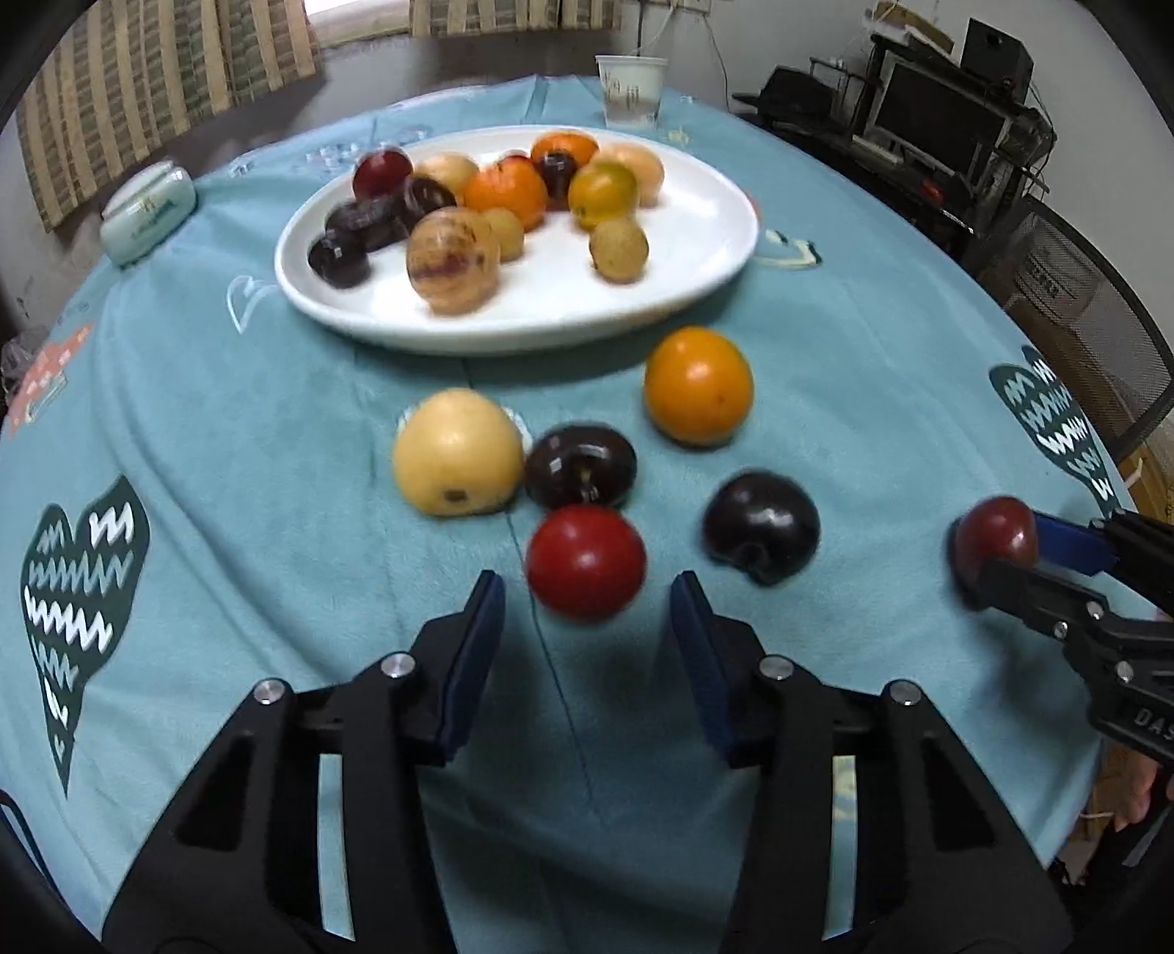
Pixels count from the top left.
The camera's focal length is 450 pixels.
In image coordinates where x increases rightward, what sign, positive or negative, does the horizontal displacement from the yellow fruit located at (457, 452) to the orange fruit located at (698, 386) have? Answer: positive
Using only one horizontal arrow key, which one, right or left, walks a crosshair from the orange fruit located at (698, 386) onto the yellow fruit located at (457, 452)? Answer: left
